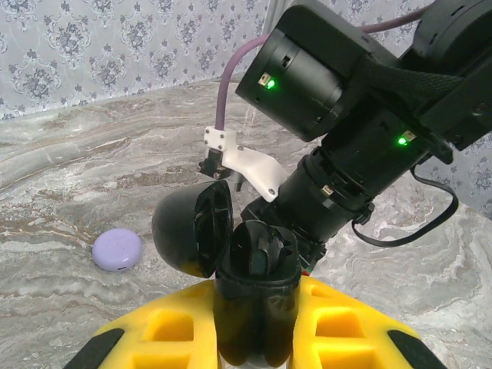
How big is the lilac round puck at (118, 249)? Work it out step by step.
True size ~ 4.9 cm
Opposite edges: (92, 249), (142, 249)
Size in pixels = 142 - 92 = 50 px
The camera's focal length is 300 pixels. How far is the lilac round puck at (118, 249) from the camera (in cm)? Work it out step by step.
Distance = focal length * true size / size in pixels = 300 * 4.9 / 50 = 29.4 cm
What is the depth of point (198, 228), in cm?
7.2
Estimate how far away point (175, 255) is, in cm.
7.2
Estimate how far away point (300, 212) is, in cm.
22.0
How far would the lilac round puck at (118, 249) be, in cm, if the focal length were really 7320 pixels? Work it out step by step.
Distance = focal length * true size / size in pixels = 7320 * 4.9 / 50 = 717.4 cm
